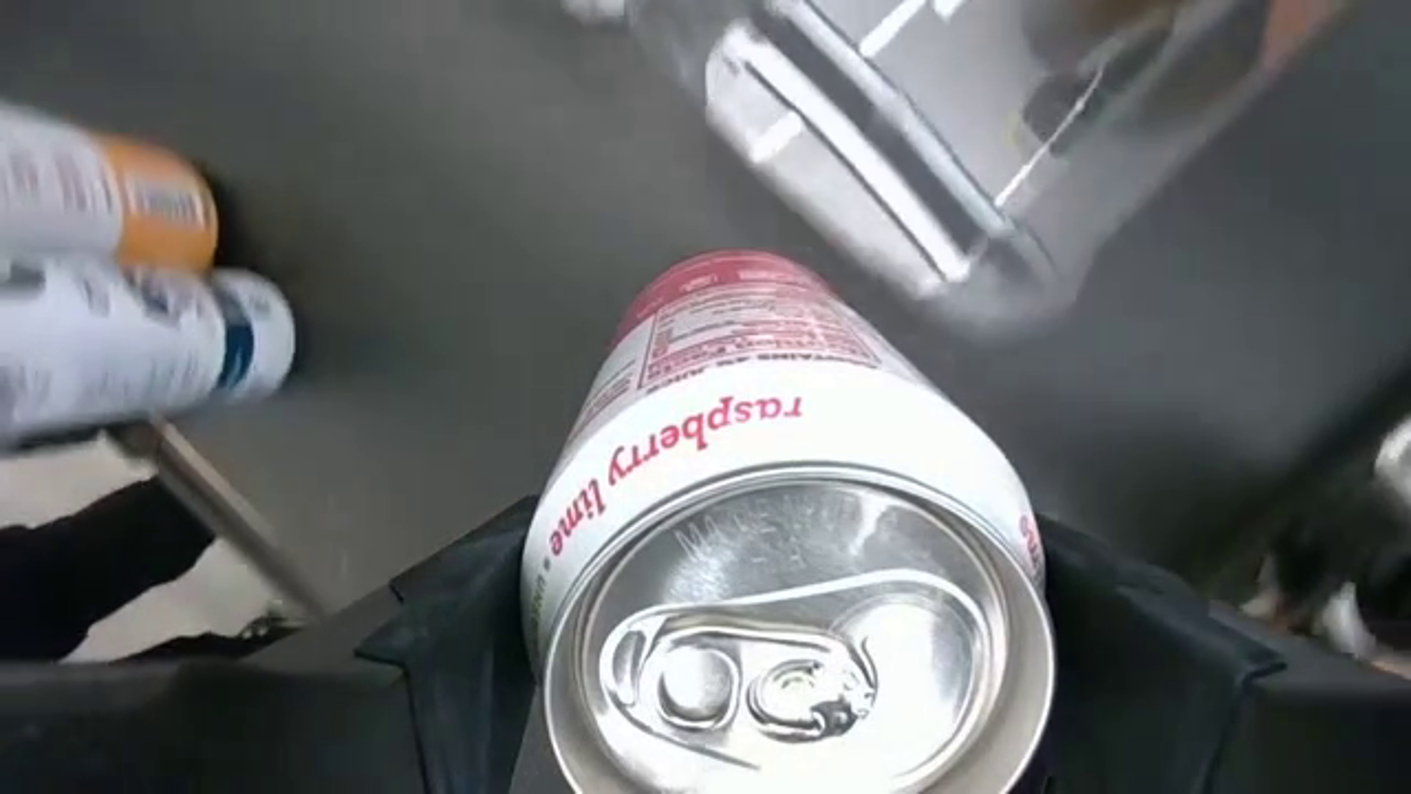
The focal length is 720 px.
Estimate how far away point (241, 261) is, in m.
0.344
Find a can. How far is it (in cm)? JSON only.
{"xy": [785, 618], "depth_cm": 8.6}
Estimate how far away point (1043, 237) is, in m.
0.319
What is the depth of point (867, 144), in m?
0.317
